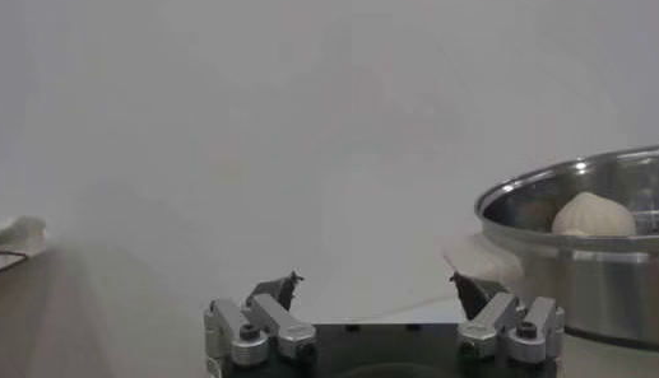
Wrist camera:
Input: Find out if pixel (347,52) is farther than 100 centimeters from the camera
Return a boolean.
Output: False
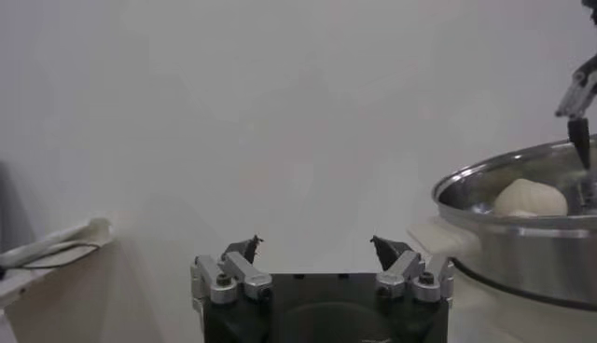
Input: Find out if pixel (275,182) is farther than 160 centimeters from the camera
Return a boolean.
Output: False
